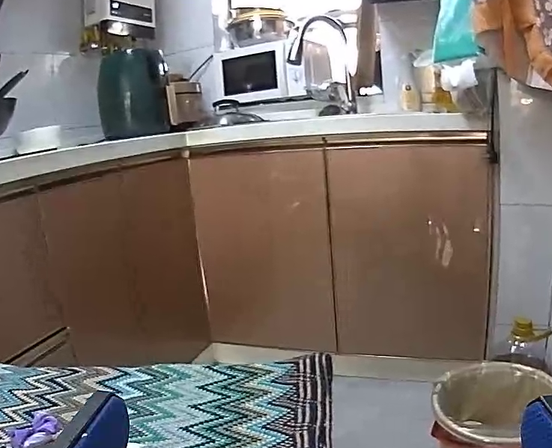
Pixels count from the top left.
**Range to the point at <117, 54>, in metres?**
about 1.435 m

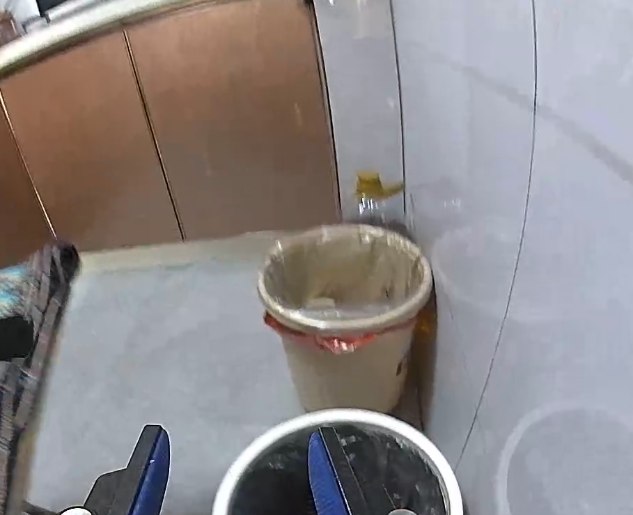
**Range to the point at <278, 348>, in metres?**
about 0.918 m

